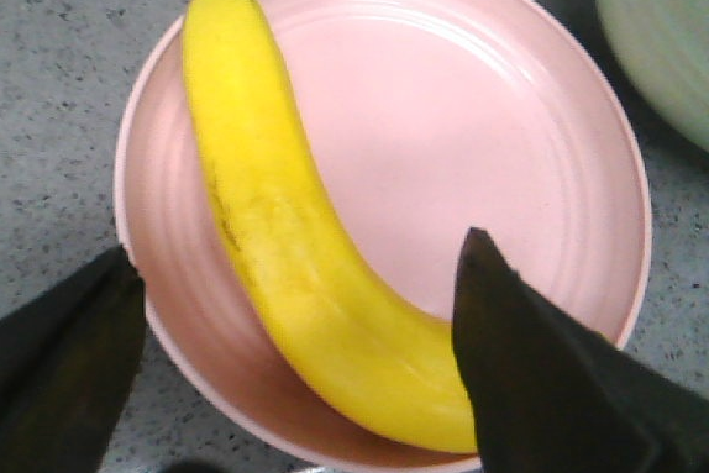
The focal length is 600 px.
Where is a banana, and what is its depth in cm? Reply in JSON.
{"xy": [369, 352], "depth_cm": 17.3}
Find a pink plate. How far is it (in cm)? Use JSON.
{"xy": [457, 114], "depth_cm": 25.4}
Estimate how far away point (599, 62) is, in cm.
27.7
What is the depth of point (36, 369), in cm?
7.8
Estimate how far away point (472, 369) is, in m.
0.109
